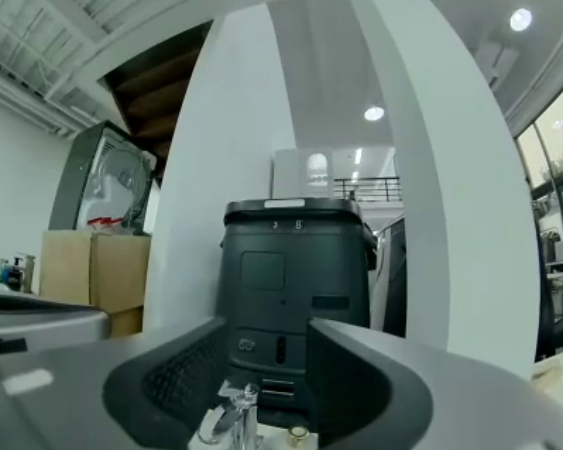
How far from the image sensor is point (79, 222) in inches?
39.09

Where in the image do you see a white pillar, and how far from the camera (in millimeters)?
[460,189], 318 millimeters

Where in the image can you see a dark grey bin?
(291, 274)

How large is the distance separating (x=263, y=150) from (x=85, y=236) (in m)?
1.432

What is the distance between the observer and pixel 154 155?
1599mm

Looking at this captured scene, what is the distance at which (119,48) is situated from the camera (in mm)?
1096

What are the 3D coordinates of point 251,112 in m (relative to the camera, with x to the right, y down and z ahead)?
(-0.213, -0.834, 1.454)

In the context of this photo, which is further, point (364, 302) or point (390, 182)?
point (390, 182)

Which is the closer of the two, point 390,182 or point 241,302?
point 241,302

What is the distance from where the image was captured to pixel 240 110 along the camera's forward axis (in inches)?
50.01

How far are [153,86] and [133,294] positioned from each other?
195.1 cm

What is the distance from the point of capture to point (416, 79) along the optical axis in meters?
0.377

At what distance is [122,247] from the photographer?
0.617 m

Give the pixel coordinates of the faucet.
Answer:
(237,421)

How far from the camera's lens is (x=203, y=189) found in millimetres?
915

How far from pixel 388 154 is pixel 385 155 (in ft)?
0.330

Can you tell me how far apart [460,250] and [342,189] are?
17.637 ft

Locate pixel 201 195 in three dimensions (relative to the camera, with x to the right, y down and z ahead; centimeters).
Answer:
(-35.1, -12.9, 89.0)

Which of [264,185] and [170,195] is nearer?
[170,195]

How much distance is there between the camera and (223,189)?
42.48 inches
